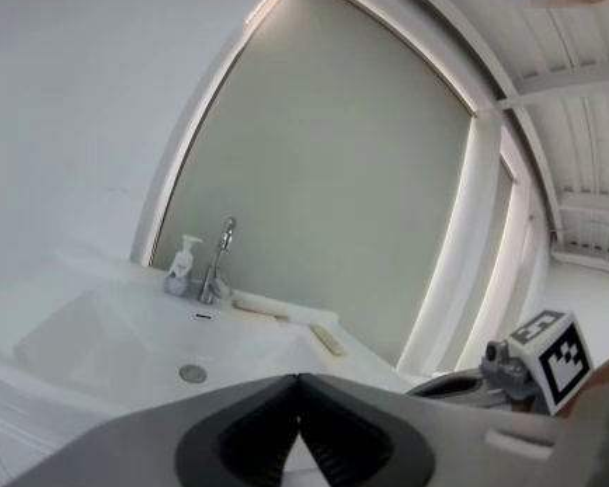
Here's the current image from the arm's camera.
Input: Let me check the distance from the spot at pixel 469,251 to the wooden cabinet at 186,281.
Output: wooden cabinet not visible
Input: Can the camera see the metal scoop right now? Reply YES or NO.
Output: NO
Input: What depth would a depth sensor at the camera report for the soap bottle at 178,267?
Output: 49.3 centimeters
